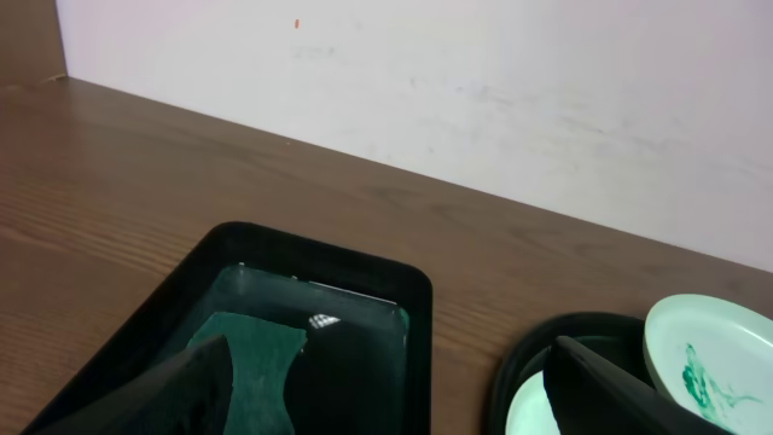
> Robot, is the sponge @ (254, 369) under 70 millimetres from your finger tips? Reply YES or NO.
NO
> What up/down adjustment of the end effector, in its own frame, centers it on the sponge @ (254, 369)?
114 millimetres down
